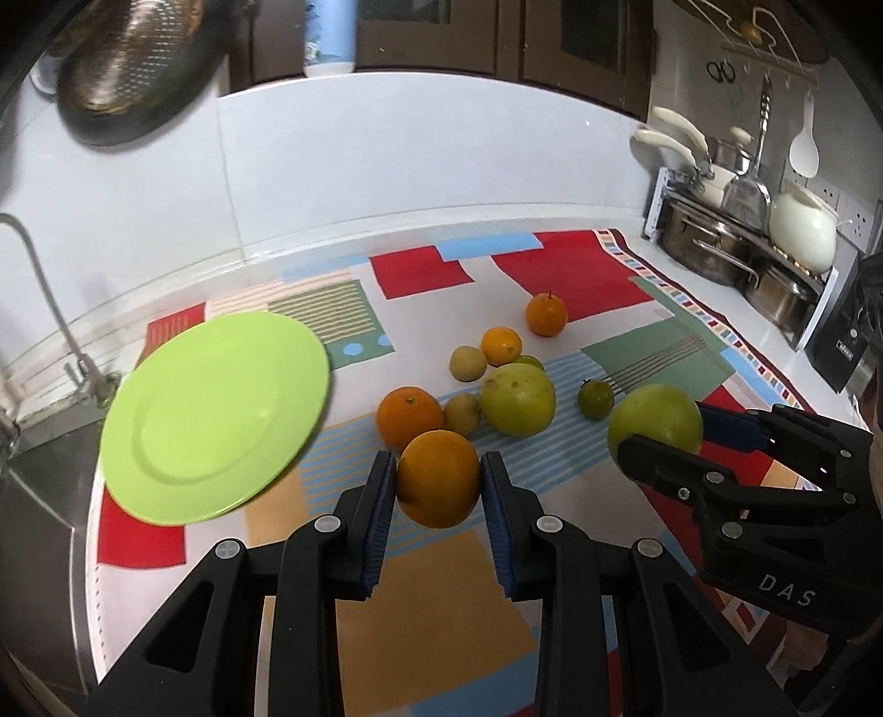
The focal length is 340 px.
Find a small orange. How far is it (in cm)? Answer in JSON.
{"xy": [436, 479], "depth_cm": 10.7}
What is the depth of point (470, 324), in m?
0.319
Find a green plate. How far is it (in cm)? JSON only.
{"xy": [219, 409], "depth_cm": 22.6}
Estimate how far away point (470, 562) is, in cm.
16.2
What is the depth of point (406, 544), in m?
0.169
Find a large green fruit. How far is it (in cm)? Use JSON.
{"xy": [516, 399], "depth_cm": 19.6}
